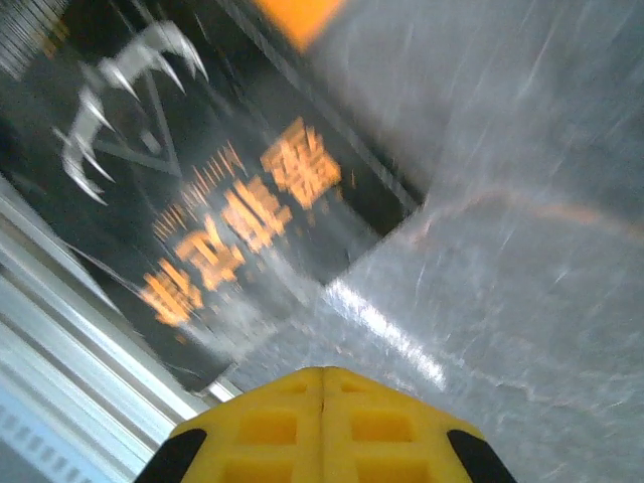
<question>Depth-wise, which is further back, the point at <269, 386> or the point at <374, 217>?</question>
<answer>The point at <374, 217></answer>
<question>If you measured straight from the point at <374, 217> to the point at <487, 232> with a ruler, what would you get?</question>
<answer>5.0 cm</answer>
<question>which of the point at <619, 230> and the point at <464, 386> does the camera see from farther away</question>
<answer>The point at <464, 386></answer>
